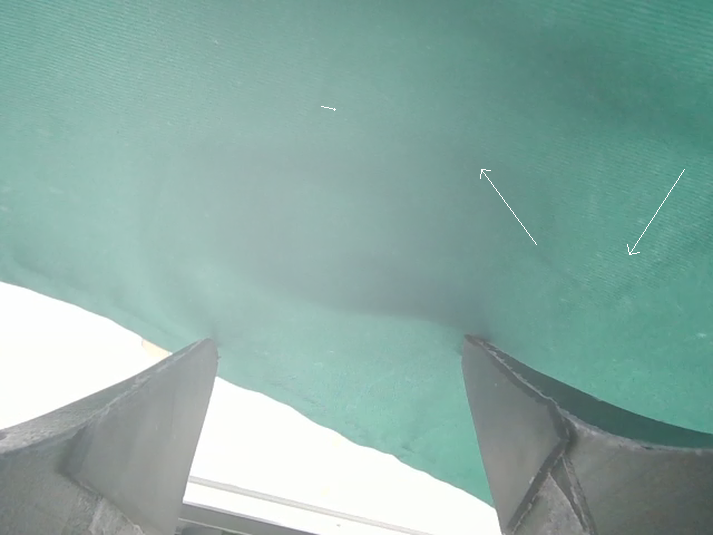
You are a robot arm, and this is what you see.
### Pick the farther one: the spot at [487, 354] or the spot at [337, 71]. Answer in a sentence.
The spot at [487, 354] is deeper.

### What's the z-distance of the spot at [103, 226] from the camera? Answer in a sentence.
The camera is 0.131 m from the spot at [103, 226].

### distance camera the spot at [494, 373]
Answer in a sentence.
I'd estimate 0.114 m.

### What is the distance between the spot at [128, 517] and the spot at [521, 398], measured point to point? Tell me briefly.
0.087 m or so.

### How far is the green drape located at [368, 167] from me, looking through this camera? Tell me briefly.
Close to 0.106 m.

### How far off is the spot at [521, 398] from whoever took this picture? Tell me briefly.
Maybe 0.095 m.

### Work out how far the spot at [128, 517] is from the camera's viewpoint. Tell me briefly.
0.089 m, roughly.

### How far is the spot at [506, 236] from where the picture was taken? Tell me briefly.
0.115 m from the camera.

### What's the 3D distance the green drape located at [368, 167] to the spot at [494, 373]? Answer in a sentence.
They're about 0.063 m apart.

